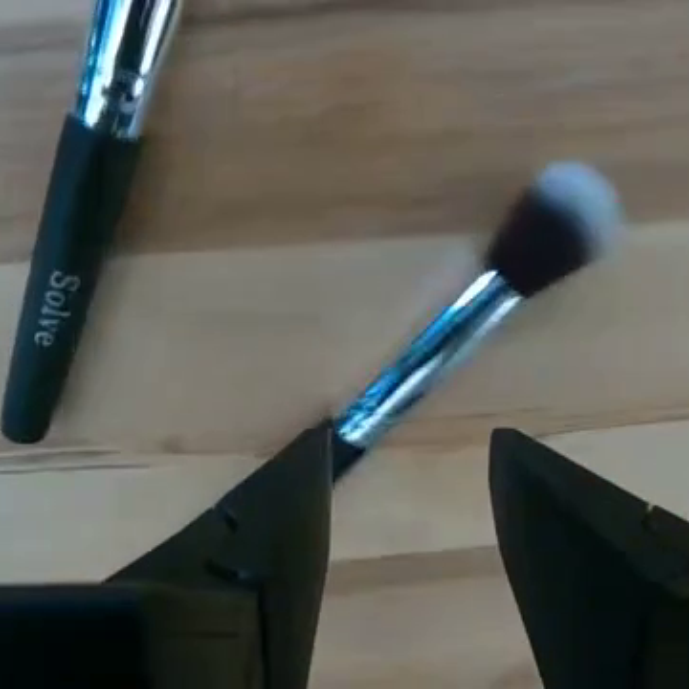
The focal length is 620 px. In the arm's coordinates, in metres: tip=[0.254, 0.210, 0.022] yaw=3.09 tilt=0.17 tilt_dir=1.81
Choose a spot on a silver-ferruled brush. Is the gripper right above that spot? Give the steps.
Silver-ferruled brush: pixel (504, 268)
Going straight down, the gripper lands at: (401, 354)
Error right in the image ≈ 0.021 m
Error up in the image ≈ 0.019 m
Image right, in the arm's axes = (cos(yaw), sin(yaw)) = (cos(3.09), sin(3.09)) = (-0.999, 0.052)
Image up, in the arm's axes = (-sin(yaw), cos(yaw)) = (-0.052, -0.999)
Move = error right × image right + error up × image up = 0.021 × (-0.999, 0.052) + 0.019 × (-0.052, -0.999) = (-0.022, -0.018) m
Target = tip + move = (0.254, 0.210) + (-0.022, -0.018) = (0.232, 0.192) m
Length of the move = √((-0.022)² + (-0.018)²) = 0.028 m
Lined up (within 0.02 m)? 0.028 ≥ 0.02, so no
